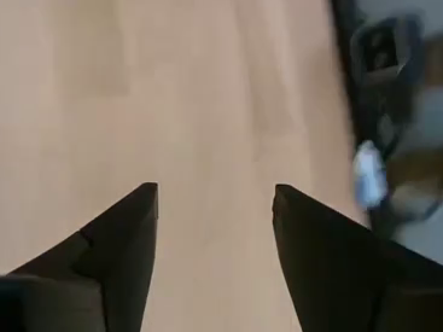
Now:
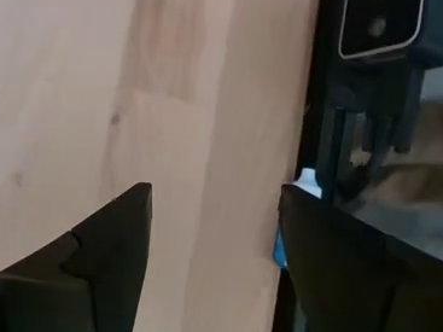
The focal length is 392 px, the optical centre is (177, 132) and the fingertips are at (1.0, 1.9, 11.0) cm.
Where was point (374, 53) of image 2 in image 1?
[382, 72]
